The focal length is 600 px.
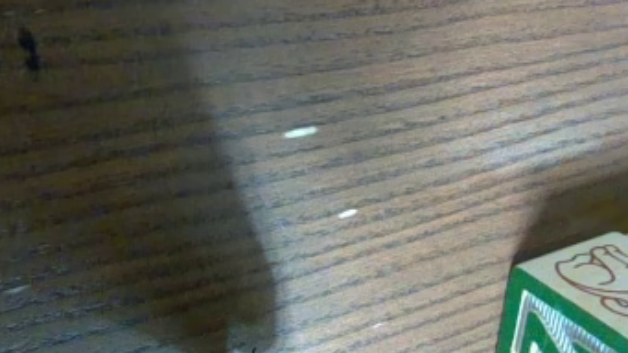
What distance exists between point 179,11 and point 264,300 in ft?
0.157

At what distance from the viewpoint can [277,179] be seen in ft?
0.293

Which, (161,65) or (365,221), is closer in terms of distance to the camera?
(161,65)

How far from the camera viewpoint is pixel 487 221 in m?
0.117

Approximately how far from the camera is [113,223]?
79mm

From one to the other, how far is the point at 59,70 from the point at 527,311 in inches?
3.91

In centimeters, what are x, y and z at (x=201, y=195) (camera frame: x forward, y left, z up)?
(8.4, 1.6, -0.3)

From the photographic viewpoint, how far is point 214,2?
7.5 centimetres

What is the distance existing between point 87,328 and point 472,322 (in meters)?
0.079

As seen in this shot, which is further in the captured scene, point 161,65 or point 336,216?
point 336,216

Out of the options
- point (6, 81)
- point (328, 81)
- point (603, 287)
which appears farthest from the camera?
point (603, 287)

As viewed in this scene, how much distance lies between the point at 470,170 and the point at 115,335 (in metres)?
0.066

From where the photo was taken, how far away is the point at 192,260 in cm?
8.7

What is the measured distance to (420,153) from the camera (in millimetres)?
102

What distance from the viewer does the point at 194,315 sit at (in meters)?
0.091

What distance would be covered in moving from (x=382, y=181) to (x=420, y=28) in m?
0.025

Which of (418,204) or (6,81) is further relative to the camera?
(418,204)

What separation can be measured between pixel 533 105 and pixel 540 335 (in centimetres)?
4.6

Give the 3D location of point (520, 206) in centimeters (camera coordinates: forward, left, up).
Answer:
(12.0, -4.0, -0.6)

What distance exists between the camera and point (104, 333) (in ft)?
0.278

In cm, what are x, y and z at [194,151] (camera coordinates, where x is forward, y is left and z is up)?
(8.1, 1.6, 0.3)

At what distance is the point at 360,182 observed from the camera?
0.320 feet

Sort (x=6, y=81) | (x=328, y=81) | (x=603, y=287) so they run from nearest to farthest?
(x=6, y=81), (x=328, y=81), (x=603, y=287)
